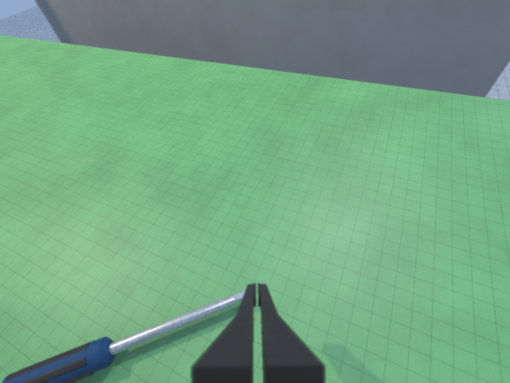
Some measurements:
Moving forward 9 cm along where it's aimed, does the hand stay short of the surface at (176,88)? Answer: Yes
what sideways move puts the gripper in line with the screwdriver, in centimetres? Answer: Left by 8.2 cm
Shift needed to aim at the surface at (176,88), excluding any forward motion, in centimetres? Answer: Left by 10.6 cm and up by 17.9 cm
To point the jaws dead-on at the surface at (390,244), how much should they move horizontally and vertically in the end effector's frame, in centimetres? Answer: Right by 9.3 cm and up by 0.9 cm
How far must the fingertips go to be at the surface at (49,117), in centimetres? Answer: Approx. 35.6 cm
Would the screwdriver remain out ahead of the end effector after it moves 3 cm forward? Answer: No
